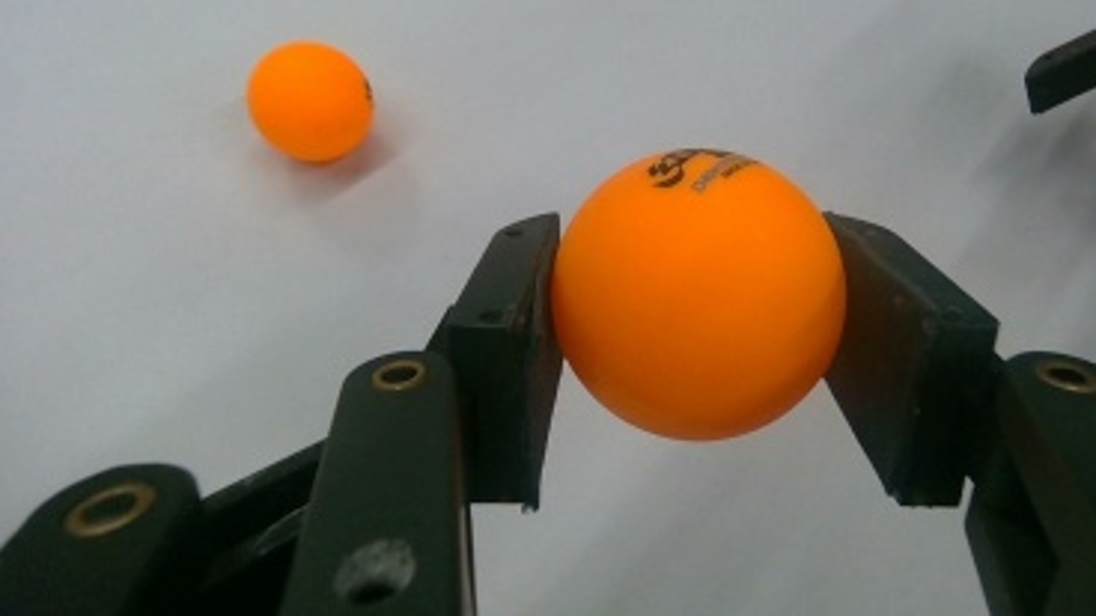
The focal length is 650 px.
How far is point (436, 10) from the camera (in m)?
0.28
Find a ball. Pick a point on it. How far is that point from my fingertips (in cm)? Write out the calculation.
Where the fingertips would meet: at (680, 270), depth ≈ 11.2 cm
Ball: at (308, 93), depth ≈ 21.1 cm
Forward = object depth - fingertip depth = 21.1 - 11.2 = 9.9 cm
Right of the fingertips ≈ -11.3 cm
Down from the fingertips ≈ -5.6 cm
Straight-line distance = √(forward² + right² + down²) = √(9.9² + (-11.3)² + (-5.6)²) = 16.0 cm
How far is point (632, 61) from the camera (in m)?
0.28
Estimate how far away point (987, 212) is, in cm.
26.7
